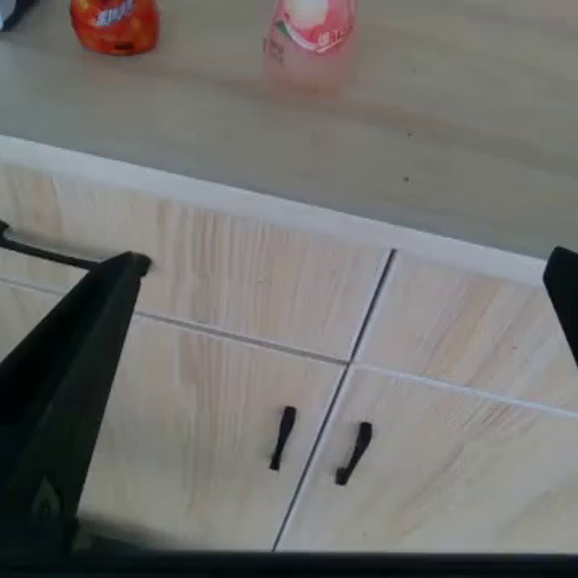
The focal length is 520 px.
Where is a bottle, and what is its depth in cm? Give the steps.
Position in the image: (114, 24)
Opposite edges: (73, 27), (158, 27)
Size in the image = 158 - 73 = 85 px
Real size ≈ 6.0 cm
Depth = focal length · real size / size in the image = 520 · 6.0 / 85 = 36.7 cm
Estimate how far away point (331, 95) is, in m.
0.392
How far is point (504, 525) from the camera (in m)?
0.698
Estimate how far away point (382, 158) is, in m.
0.357
